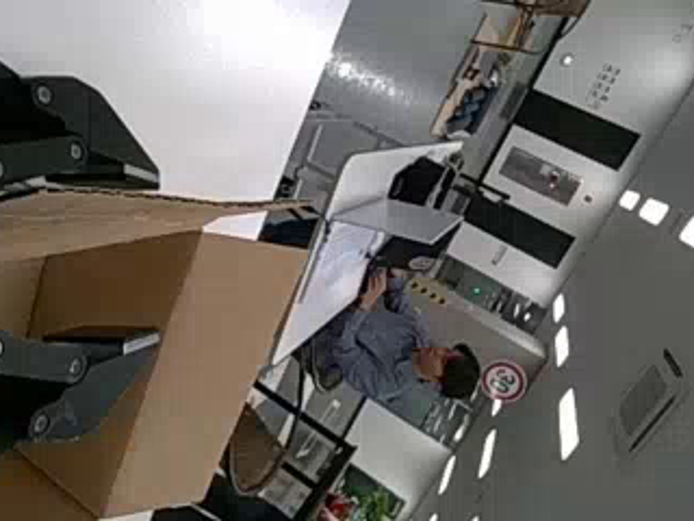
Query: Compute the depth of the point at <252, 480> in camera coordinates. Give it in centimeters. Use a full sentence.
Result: In camera coordinates, the point at <252, 480> has a depth of 174.2 cm.
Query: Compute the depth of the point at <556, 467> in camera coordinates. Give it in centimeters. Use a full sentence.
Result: In camera coordinates, the point at <556, 467> has a depth of 491.1 cm.
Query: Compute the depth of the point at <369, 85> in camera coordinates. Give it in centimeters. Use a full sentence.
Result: In camera coordinates, the point at <369, 85> has a depth of 276.6 cm.
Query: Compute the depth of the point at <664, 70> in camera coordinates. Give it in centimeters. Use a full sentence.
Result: In camera coordinates, the point at <664, 70> has a depth of 787.1 cm.
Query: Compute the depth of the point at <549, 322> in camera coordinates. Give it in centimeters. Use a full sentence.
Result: In camera coordinates, the point at <549, 322> has a depth of 893.6 cm.
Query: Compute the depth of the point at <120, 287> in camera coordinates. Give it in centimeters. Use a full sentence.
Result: In camera coordinates, the point at <120, 287> has a depth of 26.8 cm.
